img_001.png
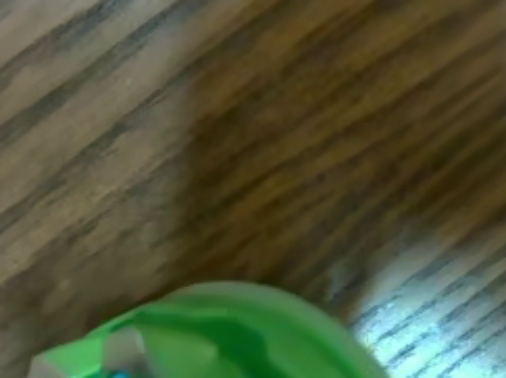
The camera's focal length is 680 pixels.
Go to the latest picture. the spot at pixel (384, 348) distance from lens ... 10.4cm.
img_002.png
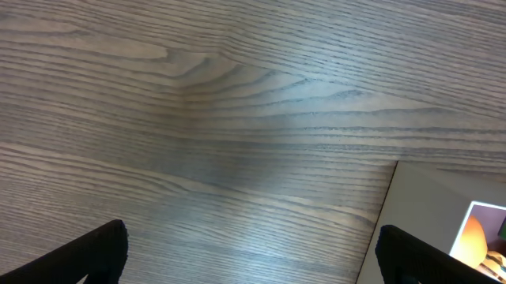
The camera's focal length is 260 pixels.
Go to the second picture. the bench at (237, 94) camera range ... 24.5cm.
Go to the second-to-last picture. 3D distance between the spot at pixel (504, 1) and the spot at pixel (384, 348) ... 5.4cm.
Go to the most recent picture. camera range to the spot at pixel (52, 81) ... 24.3cm.
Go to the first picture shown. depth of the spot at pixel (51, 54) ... 9.1cm.
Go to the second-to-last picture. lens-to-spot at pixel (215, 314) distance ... 8.1cm.
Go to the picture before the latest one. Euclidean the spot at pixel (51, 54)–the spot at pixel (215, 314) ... 4.0cm.
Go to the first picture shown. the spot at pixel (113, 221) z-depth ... 9.8cm.
